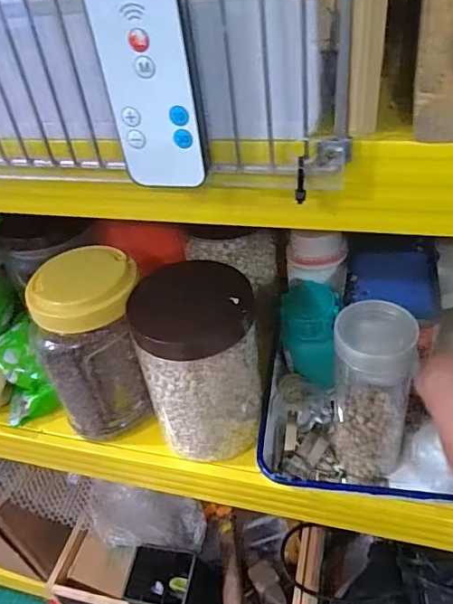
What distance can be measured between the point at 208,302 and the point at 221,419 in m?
0.10

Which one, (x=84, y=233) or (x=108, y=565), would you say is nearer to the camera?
(x=84, y=233)

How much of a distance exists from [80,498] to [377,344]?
0.54 m

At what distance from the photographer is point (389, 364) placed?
34.2 centimetres

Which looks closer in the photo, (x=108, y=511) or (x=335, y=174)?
(x=335, y=174)

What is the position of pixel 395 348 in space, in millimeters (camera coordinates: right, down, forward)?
(114, 31, 342)

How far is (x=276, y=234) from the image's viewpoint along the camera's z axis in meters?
0.53

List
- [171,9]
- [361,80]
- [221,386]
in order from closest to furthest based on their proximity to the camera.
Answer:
1. [171,9]
2. [361,80]
3. [221,386]

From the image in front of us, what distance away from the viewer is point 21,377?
0.50 meters

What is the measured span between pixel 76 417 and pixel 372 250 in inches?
12.95

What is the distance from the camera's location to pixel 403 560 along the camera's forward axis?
613 mm

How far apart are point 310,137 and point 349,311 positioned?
15.8 centimetres

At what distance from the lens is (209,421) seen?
41.3 cm

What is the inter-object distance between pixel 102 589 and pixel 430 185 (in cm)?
70.2

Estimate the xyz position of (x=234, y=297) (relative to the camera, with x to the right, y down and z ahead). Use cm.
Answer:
(0.6, -0.3, 38.0)

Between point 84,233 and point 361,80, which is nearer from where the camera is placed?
point 361,80

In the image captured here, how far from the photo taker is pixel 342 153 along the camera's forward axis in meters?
0.21

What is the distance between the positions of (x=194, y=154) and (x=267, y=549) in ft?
2.16

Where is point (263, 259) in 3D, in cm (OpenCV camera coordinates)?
(3.8, -4.4, 51.5)

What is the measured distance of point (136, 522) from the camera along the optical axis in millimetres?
695

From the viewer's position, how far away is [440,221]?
0.24 m

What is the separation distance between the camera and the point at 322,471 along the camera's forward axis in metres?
0.43

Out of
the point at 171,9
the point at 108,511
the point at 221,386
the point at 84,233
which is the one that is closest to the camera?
the point at 171,9
